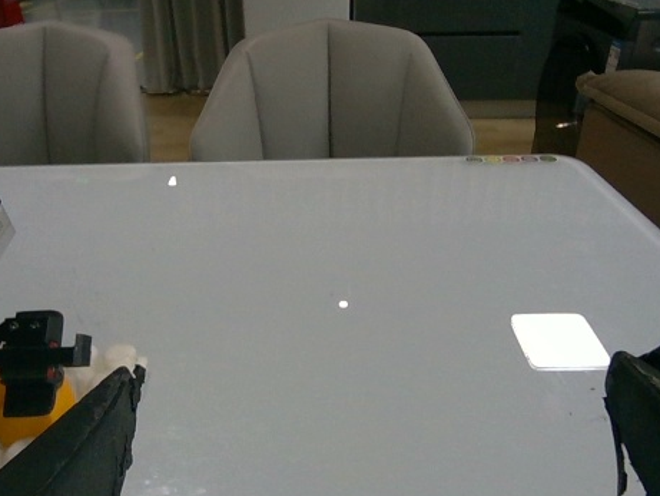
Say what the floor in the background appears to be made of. Wood or wood-look flooring
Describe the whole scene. A pale, glossy tabletop fills most of the view, with a white rounded square lying on its right side and dark gripper parts at the lower edges. An orange-yellow object and some whitish shapes are partly visible at the lower left. Behind the table are two grey upholstered chairs, a curtain, dark furniture and a brown padded piece of furniture.
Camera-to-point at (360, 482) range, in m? 0.383
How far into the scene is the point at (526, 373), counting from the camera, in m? 0.478
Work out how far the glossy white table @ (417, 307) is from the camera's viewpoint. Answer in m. 0.554
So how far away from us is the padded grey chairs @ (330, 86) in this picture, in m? 0.978
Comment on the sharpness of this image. The image is somewhat soft and grainy, with little fine detail.
